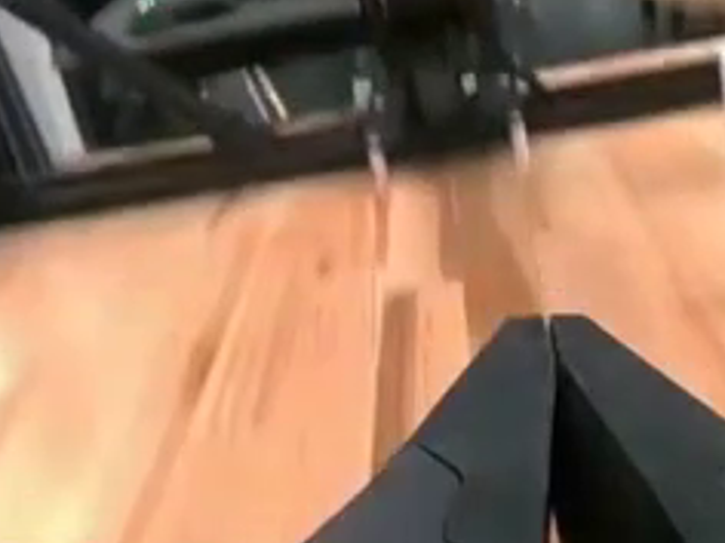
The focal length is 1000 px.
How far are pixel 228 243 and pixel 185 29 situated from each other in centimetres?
49.2

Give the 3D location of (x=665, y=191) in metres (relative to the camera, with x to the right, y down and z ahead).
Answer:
(0.193, -0.051, 0.617)

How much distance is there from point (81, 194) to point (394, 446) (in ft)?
1.531

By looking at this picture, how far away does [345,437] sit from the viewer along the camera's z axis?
17.63 inches

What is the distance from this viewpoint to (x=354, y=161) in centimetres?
78.0

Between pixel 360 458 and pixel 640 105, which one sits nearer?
pixel 360 458

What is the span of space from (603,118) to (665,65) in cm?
7.7

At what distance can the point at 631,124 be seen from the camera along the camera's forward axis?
0.742 metres

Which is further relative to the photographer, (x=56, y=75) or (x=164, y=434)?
(x=56, y=75)

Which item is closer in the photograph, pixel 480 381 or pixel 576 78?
pixel 480 381

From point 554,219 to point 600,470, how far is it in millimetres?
546

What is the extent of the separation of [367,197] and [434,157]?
77 millimetres

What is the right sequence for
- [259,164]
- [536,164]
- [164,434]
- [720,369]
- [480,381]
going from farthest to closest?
[259,164]
[536,164]
[164,434]
[720,369]
[480,381]

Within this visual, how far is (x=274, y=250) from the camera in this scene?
661 mm

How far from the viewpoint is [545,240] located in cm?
58.9

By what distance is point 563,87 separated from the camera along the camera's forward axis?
31.10 inches

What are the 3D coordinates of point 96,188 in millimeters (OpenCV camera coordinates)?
(-209, -68, 814)

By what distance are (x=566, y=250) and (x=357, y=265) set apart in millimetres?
128

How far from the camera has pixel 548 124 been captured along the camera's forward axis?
2.510ft

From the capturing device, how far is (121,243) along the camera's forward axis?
73.3 centimetres

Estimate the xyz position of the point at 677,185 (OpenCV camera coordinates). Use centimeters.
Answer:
(20.1, -5.5, 61.8)

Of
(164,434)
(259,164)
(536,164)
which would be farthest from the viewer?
(259,164)

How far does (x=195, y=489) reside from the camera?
0.437m
